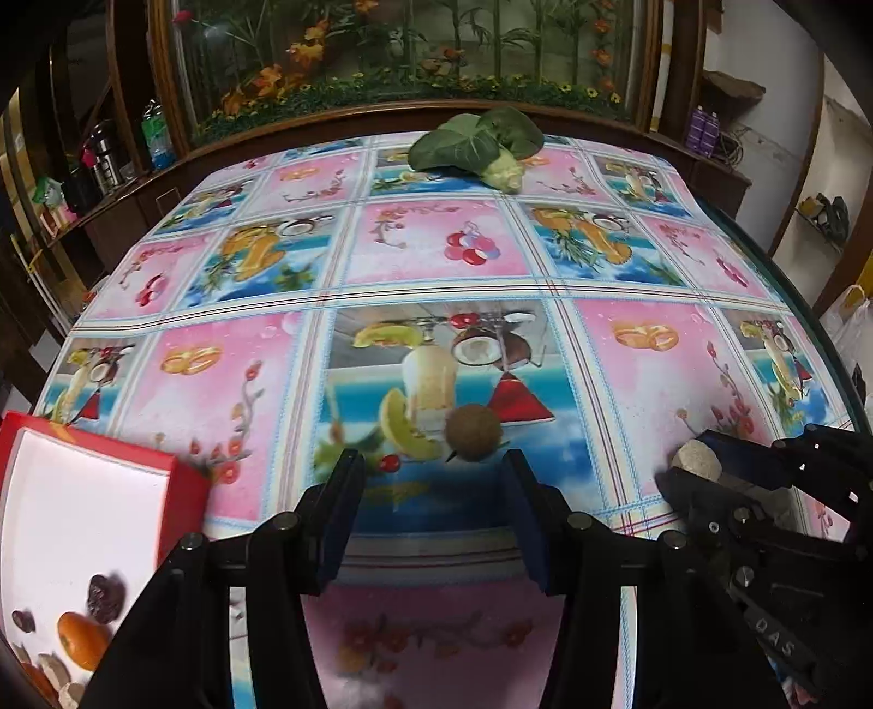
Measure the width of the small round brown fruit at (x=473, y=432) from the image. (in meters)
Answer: about 0.026 m
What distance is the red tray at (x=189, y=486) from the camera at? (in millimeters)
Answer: about 109 mm
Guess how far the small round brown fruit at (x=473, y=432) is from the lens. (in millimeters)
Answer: about 144 mm
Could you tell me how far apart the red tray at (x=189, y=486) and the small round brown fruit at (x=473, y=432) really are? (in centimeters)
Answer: about 12.8 cm
